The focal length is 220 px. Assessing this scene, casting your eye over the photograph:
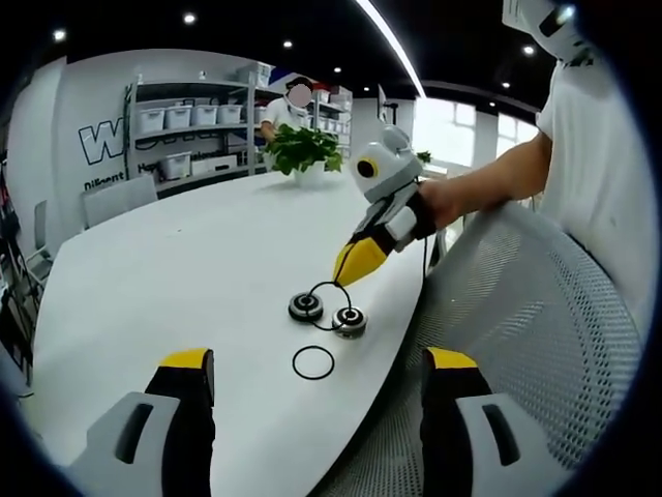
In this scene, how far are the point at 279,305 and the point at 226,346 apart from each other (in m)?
0.094

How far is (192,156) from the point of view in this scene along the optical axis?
7.316ft

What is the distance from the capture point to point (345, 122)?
13.818 feet

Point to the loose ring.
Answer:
[312,362]

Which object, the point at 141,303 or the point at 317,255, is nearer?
the point at 141,303

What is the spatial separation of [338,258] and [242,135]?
3.162 meters

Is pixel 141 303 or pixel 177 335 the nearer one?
pixel 177 335

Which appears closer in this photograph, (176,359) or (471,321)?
(176,359)

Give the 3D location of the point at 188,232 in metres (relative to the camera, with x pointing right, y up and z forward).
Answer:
(-0.368, 0.054, 0.504)

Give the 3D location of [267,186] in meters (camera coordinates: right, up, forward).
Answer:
(-0.287, 0.322, 1.013)

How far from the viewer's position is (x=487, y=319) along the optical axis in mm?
158

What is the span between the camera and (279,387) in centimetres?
17.9

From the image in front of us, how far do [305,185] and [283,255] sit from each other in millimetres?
648

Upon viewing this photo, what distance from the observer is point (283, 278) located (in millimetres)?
346

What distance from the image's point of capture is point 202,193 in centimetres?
95.3

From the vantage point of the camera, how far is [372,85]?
167.86 inches

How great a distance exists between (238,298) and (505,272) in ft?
1.115

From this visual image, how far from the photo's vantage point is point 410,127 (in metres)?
4.591
